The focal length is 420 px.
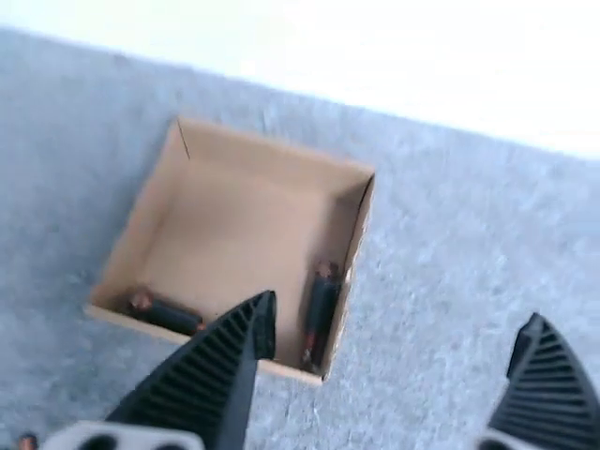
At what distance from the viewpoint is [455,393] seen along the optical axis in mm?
299

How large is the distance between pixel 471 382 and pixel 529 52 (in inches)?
9.49

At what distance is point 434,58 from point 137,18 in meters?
0.244

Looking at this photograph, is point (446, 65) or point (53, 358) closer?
point (53, 358)

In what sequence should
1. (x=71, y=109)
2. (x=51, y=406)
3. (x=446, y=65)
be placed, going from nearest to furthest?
1. (x=51, y=406)
2. (x=446, y=65)
3. (x=71, y=109)

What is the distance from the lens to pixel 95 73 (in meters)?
0.383

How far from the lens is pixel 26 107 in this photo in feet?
1.201

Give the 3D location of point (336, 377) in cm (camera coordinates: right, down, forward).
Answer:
(1.8, 10.7, 29.8)

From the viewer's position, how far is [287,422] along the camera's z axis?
0.285 m

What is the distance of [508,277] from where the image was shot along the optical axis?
33.5cm

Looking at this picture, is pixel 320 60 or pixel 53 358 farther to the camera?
pixel 320 60

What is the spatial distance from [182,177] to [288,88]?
129mm

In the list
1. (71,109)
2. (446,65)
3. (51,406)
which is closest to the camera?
(51,406)

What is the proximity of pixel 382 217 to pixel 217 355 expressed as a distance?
0.267 meters

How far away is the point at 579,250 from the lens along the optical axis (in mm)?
349

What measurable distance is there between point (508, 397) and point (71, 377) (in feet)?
0.962

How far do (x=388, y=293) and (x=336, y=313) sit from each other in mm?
56

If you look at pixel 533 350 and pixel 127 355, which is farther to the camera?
pixel 127 355

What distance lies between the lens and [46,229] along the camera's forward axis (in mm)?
327

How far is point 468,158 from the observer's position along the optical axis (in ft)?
1.233

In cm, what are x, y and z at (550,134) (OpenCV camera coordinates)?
(21.2, -8.0, 37.4)

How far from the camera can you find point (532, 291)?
33.2 centimetres

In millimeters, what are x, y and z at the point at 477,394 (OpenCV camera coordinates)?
(118, 119, 300)
